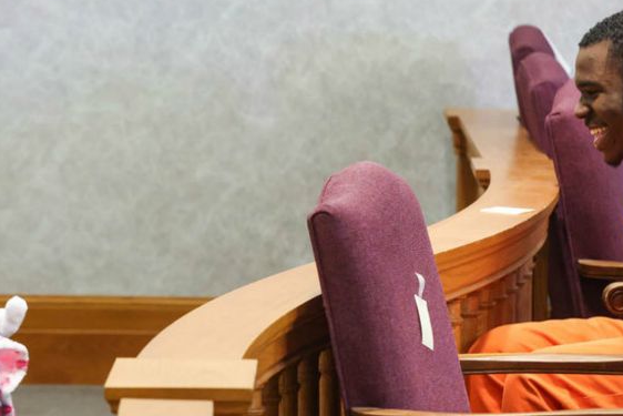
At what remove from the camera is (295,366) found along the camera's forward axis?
436cm

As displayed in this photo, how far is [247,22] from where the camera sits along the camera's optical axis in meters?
9.73

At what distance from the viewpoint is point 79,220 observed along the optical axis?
984 cm

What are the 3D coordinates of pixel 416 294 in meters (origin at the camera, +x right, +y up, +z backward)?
(0.15, -0.13, -4.21)

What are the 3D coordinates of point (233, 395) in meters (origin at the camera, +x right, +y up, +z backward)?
(-0.09, -0.21, -3.31)

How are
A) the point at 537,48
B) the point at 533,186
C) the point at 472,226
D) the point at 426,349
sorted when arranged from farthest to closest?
1. the point at 537,48
2. the point at 533,186
3. the point at 472,226
4. the point at 426,349

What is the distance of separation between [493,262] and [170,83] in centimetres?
439

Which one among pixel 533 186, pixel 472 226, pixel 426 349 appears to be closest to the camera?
pixel 426 349

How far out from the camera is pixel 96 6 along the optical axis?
31.8 ft

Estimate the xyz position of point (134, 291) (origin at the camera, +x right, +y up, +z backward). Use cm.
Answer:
(-61, -28, -990)

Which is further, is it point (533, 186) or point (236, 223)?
point (236, 223)

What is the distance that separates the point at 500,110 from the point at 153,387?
21.0 feet

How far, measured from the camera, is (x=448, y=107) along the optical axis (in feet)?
32.3

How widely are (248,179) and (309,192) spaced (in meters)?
0.22

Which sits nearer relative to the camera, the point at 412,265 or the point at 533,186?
the point at 412,265

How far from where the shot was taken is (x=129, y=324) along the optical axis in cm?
983

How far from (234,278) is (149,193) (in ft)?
1.39

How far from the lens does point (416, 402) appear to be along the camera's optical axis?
4034 mm

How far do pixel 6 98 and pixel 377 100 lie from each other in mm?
1259

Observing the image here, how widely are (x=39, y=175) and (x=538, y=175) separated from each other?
3177 millimetres

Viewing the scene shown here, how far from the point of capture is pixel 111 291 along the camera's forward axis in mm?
9885

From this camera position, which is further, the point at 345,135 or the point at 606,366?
the point at 345,135

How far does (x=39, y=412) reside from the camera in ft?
30.0
